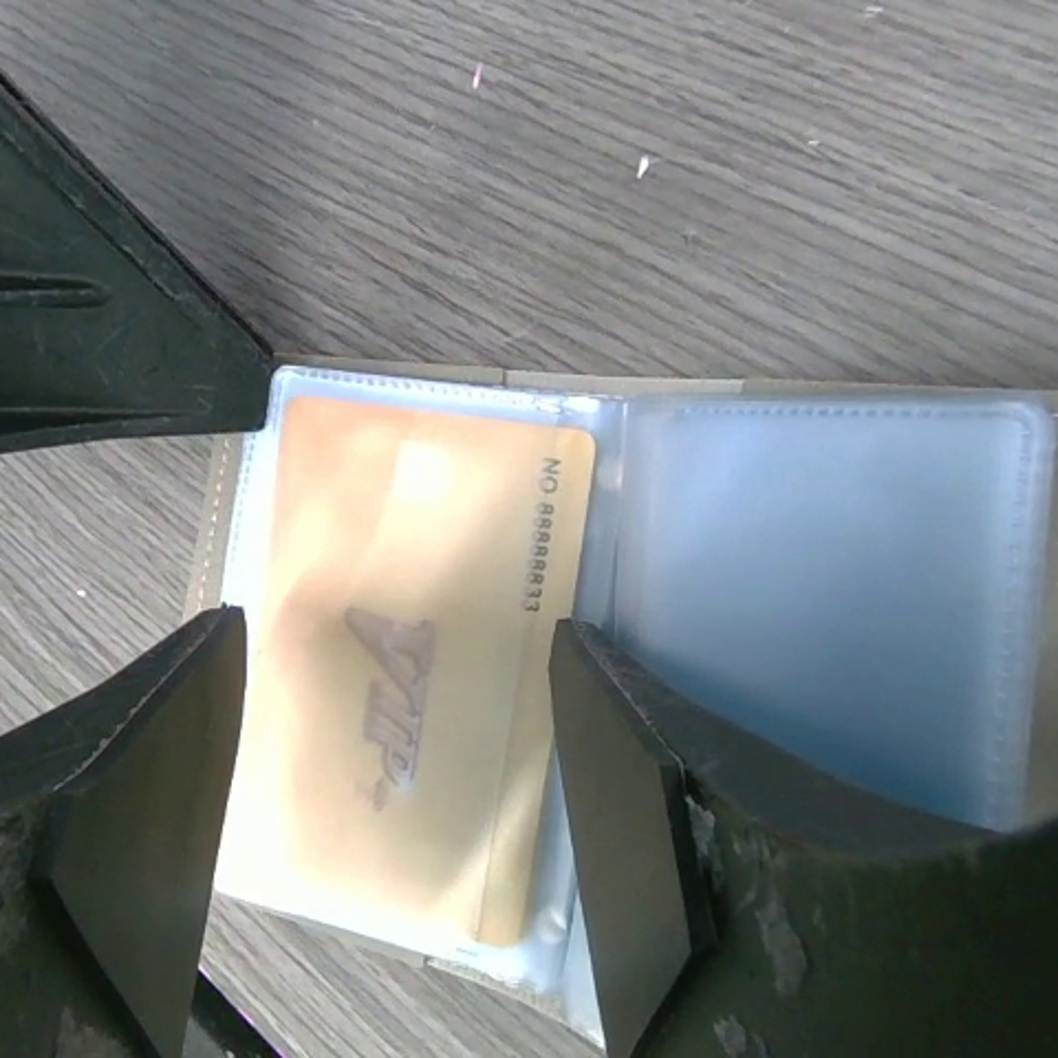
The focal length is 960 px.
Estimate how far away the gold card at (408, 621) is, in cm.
16.1
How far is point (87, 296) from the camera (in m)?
0.143
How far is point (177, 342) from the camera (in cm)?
15.2
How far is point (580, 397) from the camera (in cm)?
15.1
